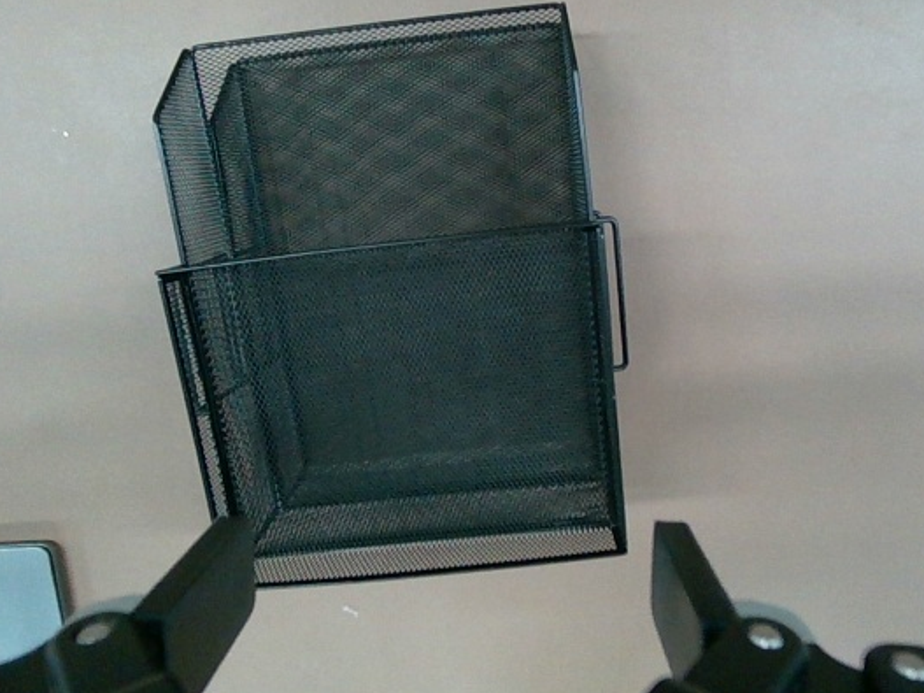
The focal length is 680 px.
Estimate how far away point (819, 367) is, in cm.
52.9
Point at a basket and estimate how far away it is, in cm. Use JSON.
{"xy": [388, 295], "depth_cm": 52.2}
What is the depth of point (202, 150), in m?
0.433
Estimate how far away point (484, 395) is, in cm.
53.4
